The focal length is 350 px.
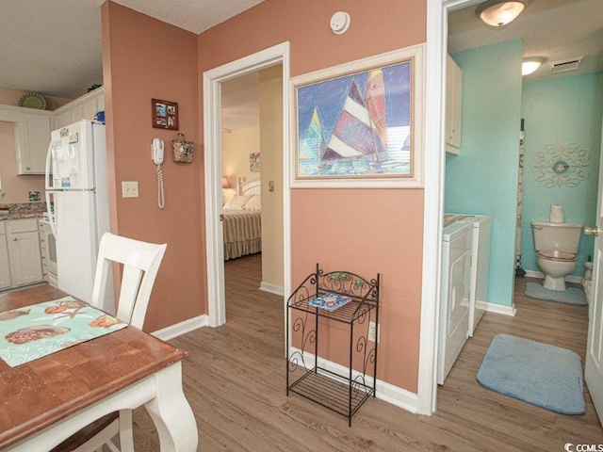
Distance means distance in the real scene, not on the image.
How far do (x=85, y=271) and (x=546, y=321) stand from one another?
147 inches

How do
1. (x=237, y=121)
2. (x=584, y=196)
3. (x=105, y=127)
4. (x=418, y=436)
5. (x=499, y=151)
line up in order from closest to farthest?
(x=418, y=436), (x=105, y=127), (x=499, y=151), (x=584, y=196), (x=237, y=121)

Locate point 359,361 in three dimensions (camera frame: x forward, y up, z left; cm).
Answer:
(204, -80, -34)

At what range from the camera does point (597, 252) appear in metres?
1.93

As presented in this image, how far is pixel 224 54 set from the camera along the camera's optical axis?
2.60 m

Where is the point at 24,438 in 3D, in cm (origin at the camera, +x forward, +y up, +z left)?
(66, -41, 53)

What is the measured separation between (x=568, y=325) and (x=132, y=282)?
10.9ft

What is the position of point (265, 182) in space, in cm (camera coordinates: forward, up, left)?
(393, 50, 41)

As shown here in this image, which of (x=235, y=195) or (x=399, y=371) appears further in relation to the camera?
(x=235, y=195)

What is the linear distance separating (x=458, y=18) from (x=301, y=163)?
1659mm

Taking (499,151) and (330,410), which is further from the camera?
(499,151)

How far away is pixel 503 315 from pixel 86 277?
3455 mm

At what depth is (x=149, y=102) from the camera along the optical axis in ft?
8.18

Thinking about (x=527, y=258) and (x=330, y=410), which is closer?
(x=330, y=410)

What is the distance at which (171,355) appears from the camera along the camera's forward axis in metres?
0.91

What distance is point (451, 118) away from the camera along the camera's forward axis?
2.74 meters

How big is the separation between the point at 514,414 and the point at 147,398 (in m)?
1.85

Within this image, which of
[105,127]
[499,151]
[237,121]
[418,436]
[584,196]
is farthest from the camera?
[237,121]

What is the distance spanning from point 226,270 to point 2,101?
137 inches

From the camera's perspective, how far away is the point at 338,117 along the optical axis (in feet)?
6.47

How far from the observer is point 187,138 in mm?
2758

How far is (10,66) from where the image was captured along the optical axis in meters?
3.54

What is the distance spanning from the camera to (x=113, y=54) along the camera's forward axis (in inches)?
90.1
